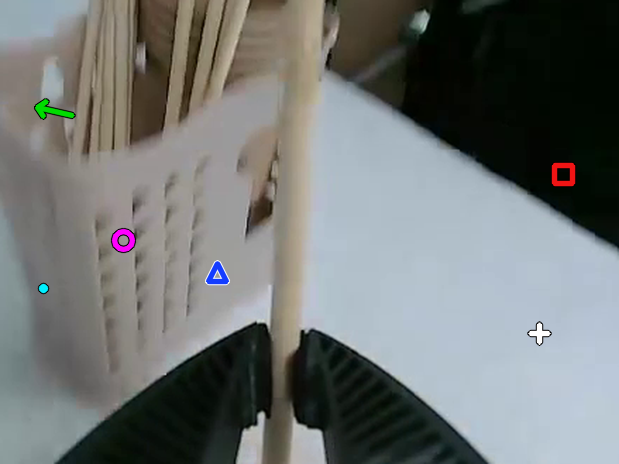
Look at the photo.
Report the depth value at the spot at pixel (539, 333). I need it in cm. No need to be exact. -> The camera is 40 centimetres from the spot at pixel (539, 333).
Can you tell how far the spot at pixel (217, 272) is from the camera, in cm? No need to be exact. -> Somewhere near 33 centimetres.
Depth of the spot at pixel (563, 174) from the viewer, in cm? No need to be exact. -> 73 centimetres from the camera.
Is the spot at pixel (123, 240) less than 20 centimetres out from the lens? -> No
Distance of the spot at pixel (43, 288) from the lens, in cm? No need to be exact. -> Around 30 centimetres.
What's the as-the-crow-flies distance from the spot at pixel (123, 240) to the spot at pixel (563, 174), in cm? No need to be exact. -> Close to 60 centimetres.
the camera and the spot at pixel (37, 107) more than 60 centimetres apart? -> No
